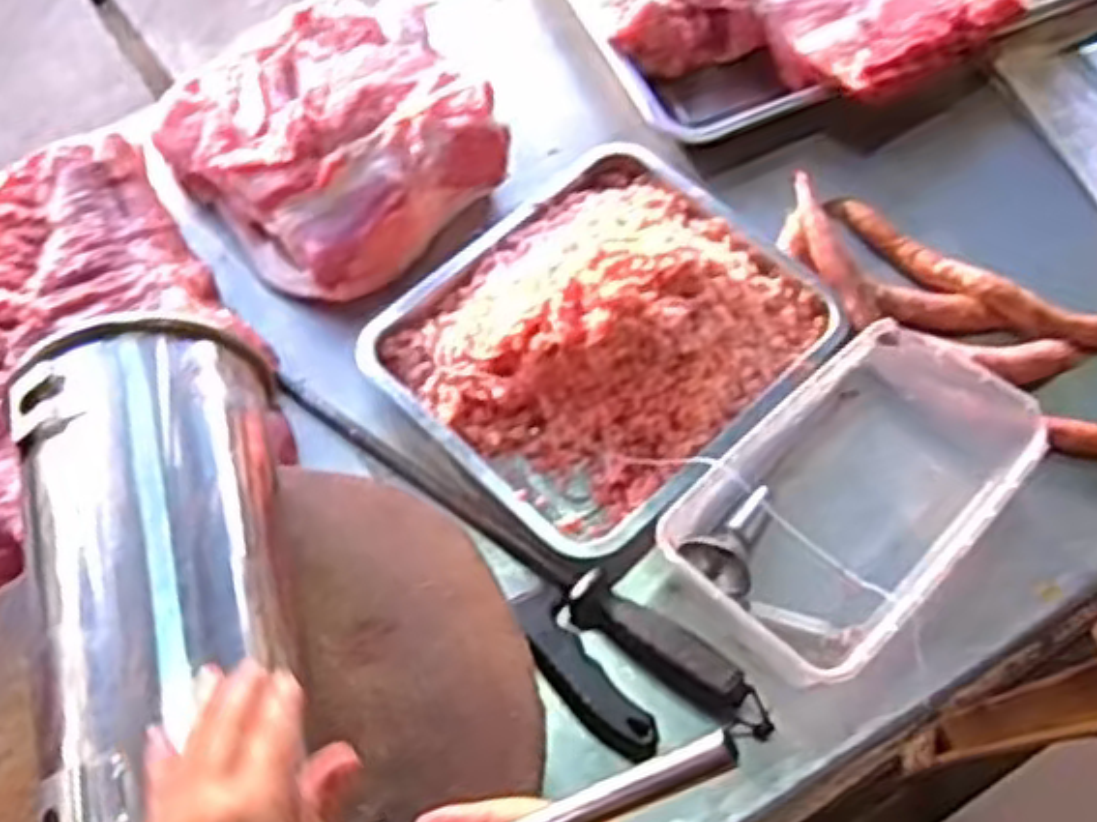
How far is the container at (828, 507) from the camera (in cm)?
83.1
